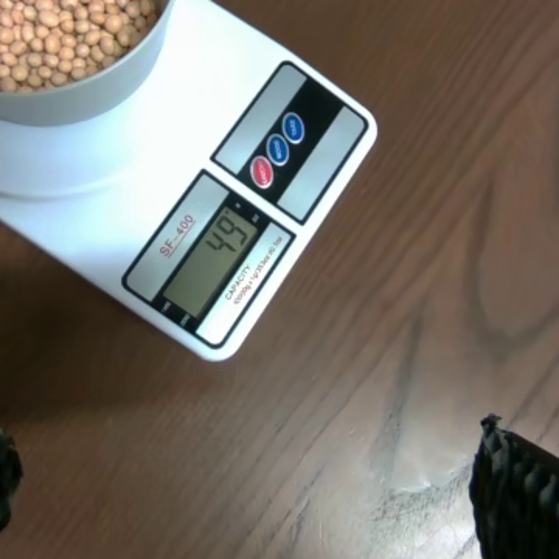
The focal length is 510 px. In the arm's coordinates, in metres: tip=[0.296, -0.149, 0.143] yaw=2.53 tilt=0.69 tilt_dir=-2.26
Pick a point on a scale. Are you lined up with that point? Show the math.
Scale: at (174, 193)
Going straight down, the gripper lands at: (227, 422)
Gap right in the image ≈ -0.026 m
Gap up in the image ≈ 0.104 m
Image right, in the arm's axes = (cos(yaw), sin(yaw)) = (cos(2.53), sin(2.53)) = (-0.819, 0.574)
Image up, in the arm's axes = (-sin(yaw), cos(yaw)) = (-0.574, -0.819)
Move = gap right * image right + gap up * image up = -0.026 * (-0.819, 0.574) + 0.104 * (-0.574, -0.819) = (-0.038, -0.100) m
Target = tip + move = (0.296, -0.149) + (-0.038, -0.100) = (0.258, -0.249) m
Length of the move = sqrt((-0.038)^2 + (-0.100)^2) = 0.107 m
Lined up (within 0.02 m)? 0.107 >= 0.02, so no
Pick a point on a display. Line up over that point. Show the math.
Display: at (225, 241)
Going straight down, the gripper lands at: (227, 422)
Gap right in the image ≈ -0.002 m
Gap up in the image ≈ 0.083 m
Image right, in the arm's axes = (cos(yaw), sin(yaw)) = (cos(2.53), sin(2.53)) = (-0.819, 0.574)
Image up, in the arm's axes = (-sin(yaw), cos(yaw)) = (-0.574, -0.819)
Move = gap right * image right + gap up * image up = -0.002 * (-0.819, 0.574) + 0.083 * (-0.574, -0.819) = (-0.046, -0.069) m
Target = tip + move = (0.296, -0.149) + (-0.046, -0.069) = (0.250, -0.218) m
Length of the move = sqrt((-0.046)^2 + (-0.069)^2) = 0.083 m
Lined up before the move (within 0.02 m)? 0.083 >= 0.02, so no
